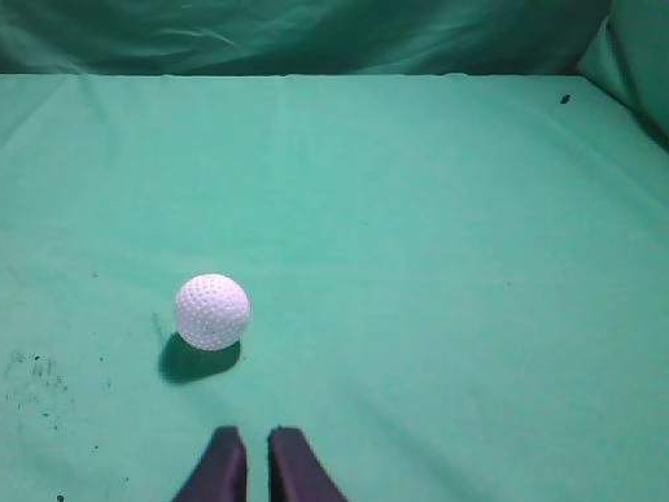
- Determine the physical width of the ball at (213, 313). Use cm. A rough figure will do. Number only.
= 4
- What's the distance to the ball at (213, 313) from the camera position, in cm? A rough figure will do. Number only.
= 32
